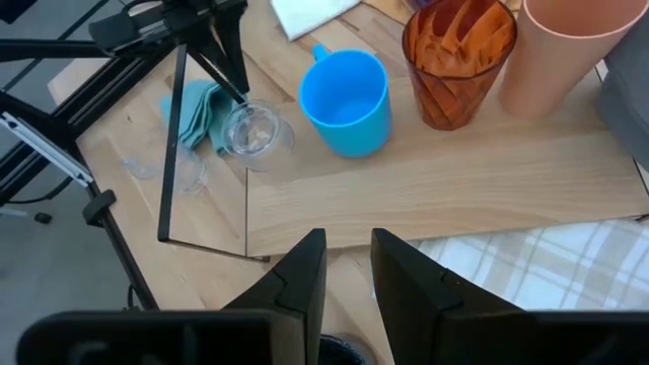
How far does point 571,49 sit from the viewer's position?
240mm

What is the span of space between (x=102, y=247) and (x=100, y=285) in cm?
17.6

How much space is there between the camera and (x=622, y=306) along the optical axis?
0.297m

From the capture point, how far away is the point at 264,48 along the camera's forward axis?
0.540 meters

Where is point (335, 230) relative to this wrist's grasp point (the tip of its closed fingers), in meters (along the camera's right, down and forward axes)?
(0.003, 0.033, 0.259)

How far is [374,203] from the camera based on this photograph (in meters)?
0.366

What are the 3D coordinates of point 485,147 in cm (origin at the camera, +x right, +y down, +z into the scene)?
(17.4, -4.0, 35.2)

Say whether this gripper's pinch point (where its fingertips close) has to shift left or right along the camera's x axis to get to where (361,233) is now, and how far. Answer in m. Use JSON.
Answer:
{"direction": "right", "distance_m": 0.031}

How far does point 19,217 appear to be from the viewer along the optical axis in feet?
5.920

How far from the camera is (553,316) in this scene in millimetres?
37

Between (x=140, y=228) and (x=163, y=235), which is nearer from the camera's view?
(x=163, y=235)

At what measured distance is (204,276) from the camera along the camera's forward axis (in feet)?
1.458

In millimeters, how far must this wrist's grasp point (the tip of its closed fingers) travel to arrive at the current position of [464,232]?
261

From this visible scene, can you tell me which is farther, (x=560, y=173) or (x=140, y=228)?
(x=140, y=228)

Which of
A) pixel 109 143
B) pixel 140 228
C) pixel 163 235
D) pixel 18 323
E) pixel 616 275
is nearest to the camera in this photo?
pixel 163 235

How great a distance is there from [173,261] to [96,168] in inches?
9.65

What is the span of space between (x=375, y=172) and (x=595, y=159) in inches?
8.46

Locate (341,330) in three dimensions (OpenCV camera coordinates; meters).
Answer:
(0.021, 0.166, 0.376)

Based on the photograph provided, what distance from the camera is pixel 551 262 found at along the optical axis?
32.0 centimetres

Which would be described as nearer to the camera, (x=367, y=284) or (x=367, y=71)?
(x=367, y=71)

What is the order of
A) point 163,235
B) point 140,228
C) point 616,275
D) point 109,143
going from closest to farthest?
point 163,235
point 616,275
point 140,228
point 109,143

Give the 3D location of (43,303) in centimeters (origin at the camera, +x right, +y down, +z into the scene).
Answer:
(-134.7, 57.3, 157.4)

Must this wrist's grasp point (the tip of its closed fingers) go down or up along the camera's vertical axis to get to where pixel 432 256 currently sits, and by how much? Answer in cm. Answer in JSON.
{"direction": "down", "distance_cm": 5.8}

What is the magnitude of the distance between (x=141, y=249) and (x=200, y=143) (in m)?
0.181

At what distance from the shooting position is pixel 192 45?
304mm

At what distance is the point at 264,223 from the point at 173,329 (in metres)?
0.364

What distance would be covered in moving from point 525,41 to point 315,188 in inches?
9.64
